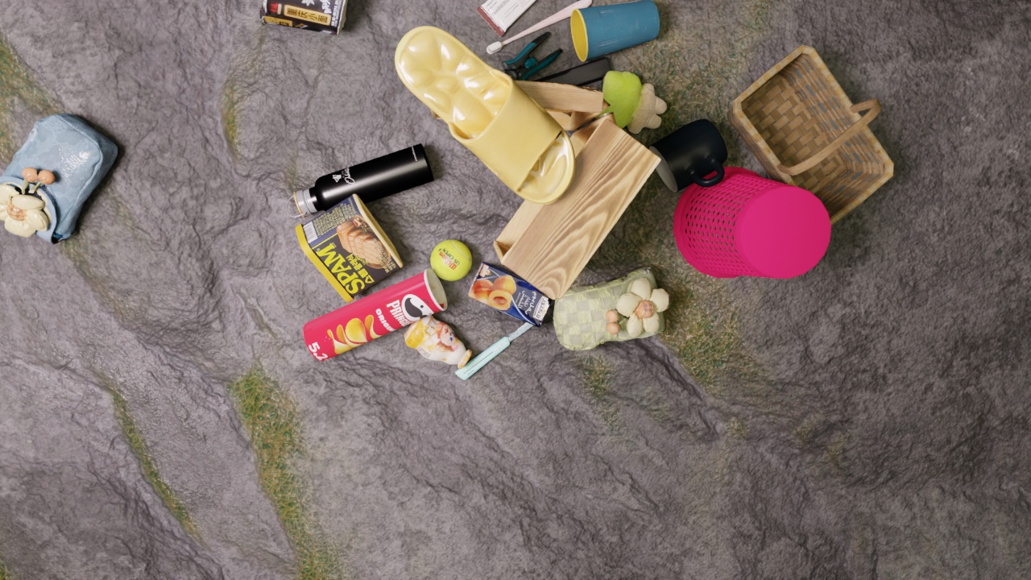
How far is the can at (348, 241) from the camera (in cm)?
113.1
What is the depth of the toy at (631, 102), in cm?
116.2
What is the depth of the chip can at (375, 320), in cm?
115.7
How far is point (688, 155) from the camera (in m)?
1.105
